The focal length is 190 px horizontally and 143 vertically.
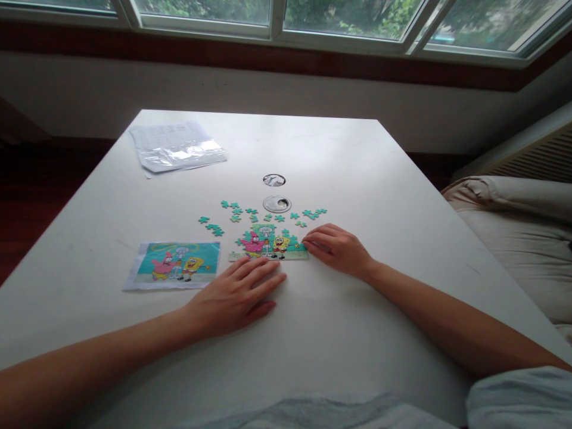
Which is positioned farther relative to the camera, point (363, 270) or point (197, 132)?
point (197, 132)

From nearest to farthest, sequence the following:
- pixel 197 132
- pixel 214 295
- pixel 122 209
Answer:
pixel 214 295, pixel 122 209, pixel 197 132

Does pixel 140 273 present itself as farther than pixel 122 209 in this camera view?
No

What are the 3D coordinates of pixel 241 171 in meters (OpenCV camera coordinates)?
(-0.122, -0.155, 0.497)

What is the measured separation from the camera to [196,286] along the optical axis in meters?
0.310

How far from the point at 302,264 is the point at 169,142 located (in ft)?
1.946

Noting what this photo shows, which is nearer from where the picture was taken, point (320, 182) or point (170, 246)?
point (170, 246)

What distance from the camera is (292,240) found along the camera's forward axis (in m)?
0.386

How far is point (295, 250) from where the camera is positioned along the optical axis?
1.219 ft

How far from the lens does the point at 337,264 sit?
330mm

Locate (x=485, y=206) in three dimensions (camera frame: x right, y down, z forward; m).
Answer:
(1.096, -0.056, 1.117)

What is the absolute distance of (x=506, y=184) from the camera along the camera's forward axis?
3.487ft

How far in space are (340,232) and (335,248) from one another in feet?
0.134

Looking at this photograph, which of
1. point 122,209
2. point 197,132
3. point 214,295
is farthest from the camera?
point 197,132

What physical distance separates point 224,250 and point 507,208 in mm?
1473

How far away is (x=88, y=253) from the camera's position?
32.6 centimetres

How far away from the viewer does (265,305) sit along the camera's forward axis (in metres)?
0.287

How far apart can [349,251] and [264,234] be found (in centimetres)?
16.6

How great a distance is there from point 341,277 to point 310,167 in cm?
38.5

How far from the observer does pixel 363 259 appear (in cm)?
31.8

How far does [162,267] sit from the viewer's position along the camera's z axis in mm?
321

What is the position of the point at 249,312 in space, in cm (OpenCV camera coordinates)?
(-5.4, 18.8, 26.6)

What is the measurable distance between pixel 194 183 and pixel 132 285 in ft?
1.012
